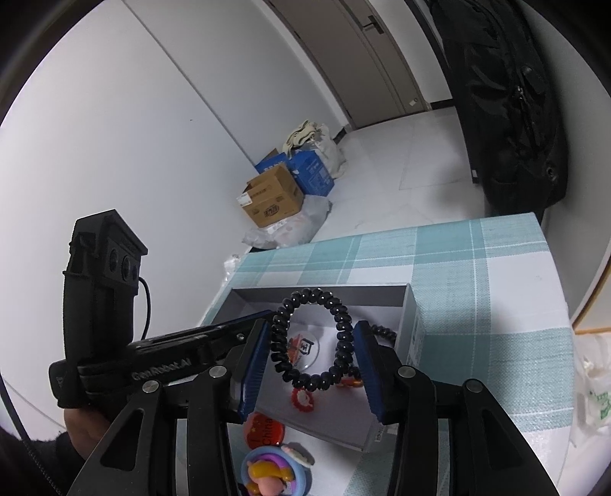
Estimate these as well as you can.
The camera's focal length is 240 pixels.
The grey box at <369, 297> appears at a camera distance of 15.4 cm.
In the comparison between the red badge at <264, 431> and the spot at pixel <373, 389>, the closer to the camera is the spot at pixel <373, 389>.
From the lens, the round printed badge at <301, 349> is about 20.7 cm away.
